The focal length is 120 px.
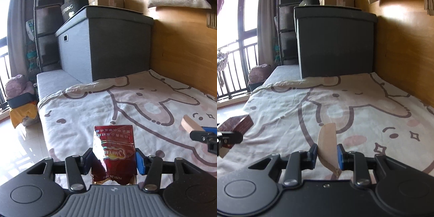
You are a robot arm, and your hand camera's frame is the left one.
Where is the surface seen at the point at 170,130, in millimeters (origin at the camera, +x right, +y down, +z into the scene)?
(155, 52, 282)

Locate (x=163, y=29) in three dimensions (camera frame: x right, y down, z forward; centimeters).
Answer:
(27.4, -41.8, 49.8)

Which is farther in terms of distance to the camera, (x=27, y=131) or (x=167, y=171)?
(x=27, y=131)

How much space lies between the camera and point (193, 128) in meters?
0.197

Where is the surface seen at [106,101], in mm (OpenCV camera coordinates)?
(-8, -23, 415)

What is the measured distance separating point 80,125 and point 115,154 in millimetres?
206

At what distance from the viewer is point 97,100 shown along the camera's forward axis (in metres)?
0.421

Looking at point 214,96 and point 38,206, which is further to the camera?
point 214,96

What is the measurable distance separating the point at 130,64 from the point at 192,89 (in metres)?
0.321

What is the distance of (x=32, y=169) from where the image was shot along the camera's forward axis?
7.1cm

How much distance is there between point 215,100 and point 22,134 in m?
1.622

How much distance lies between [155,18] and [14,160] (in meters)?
1.492

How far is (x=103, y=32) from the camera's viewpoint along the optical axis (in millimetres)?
437

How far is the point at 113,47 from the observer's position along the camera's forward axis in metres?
0.493

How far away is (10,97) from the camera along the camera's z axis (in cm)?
98.8

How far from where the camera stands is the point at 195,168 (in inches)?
2.59

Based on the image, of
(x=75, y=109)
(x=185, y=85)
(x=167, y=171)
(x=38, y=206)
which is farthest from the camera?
(x=185, y=85)

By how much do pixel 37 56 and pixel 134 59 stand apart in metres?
0.922

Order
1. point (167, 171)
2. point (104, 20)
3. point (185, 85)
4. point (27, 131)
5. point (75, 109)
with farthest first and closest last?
point (27, 131) → point (185, 85) → point (104, 20) → point (75, 109) → point (167, 171)

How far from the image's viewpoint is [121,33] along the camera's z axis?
48.0 cm

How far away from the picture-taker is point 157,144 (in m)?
0.245

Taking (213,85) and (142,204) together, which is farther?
(213,85)

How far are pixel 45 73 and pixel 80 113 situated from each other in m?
0.854
